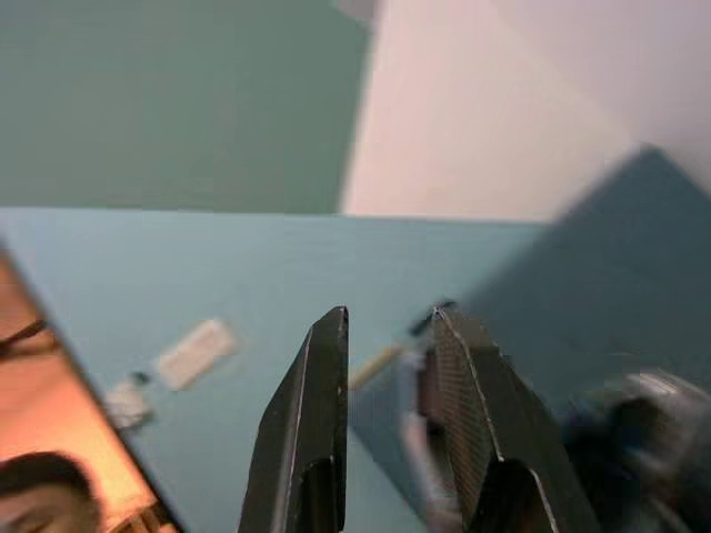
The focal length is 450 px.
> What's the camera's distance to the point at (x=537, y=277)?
around 83.5 centimetres
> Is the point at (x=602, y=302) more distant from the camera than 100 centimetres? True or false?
false
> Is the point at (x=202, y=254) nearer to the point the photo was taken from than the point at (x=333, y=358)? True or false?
false
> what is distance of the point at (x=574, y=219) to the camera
around 85.0 centimetres
